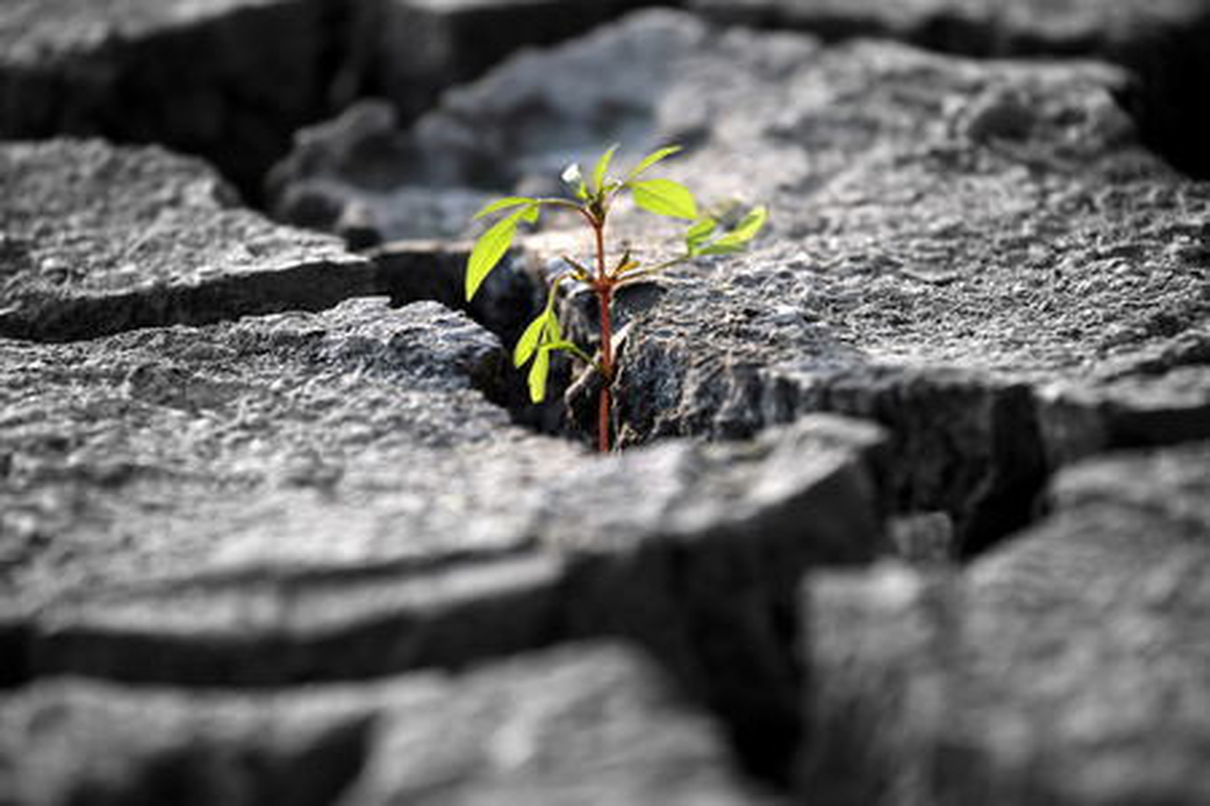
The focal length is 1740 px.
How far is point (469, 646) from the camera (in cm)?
34.5
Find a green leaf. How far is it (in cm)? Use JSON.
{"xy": [490, 251], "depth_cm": 44.3}
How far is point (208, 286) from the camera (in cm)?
48.1
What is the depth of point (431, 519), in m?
0.372
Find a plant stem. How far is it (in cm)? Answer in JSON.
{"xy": [606, 342], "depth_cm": 44.7}
